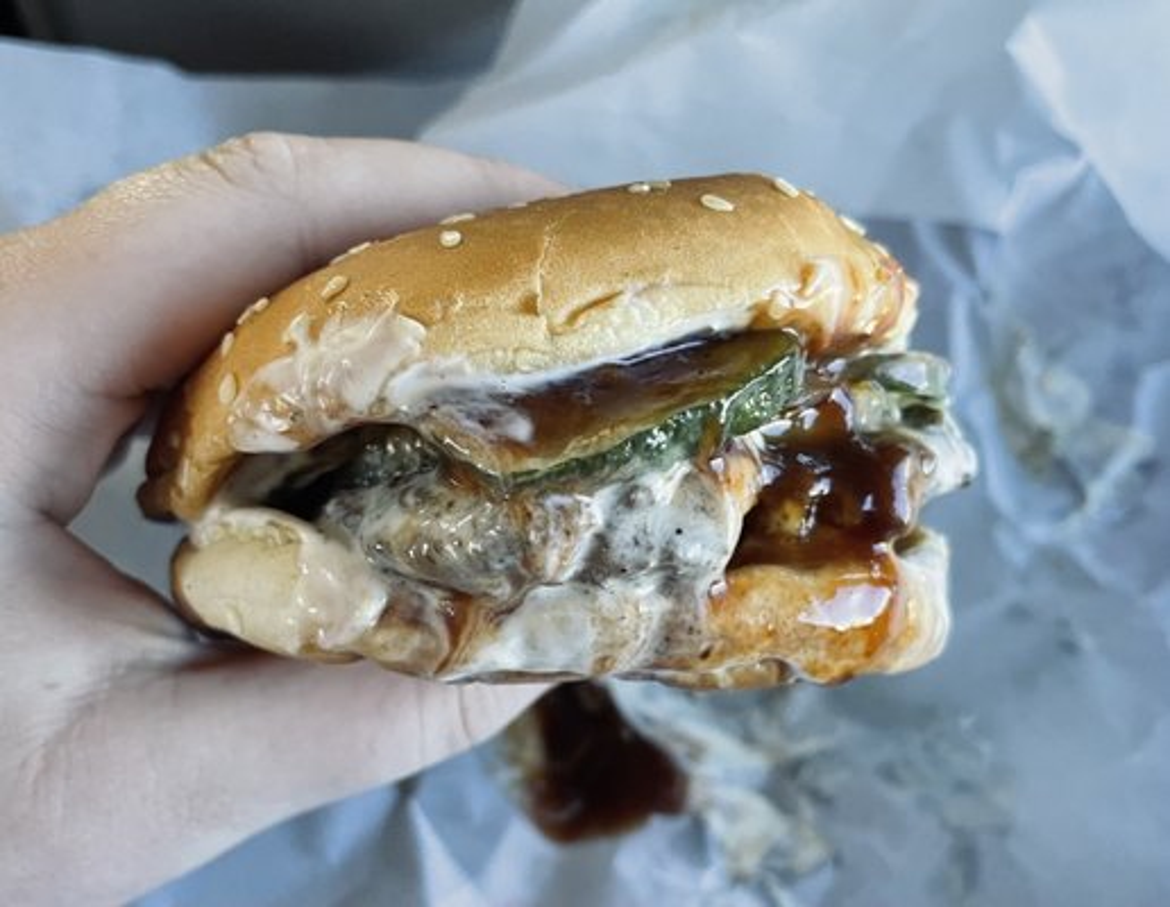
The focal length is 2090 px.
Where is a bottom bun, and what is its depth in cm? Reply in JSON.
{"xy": [567, 624], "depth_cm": 26.8}
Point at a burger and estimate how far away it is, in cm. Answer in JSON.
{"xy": [577, 447], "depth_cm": 25.2}
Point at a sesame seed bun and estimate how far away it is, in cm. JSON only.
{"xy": [536, 332], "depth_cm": 24.4}
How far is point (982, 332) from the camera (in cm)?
40.0
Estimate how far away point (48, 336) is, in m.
0.292
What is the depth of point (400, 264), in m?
0.254
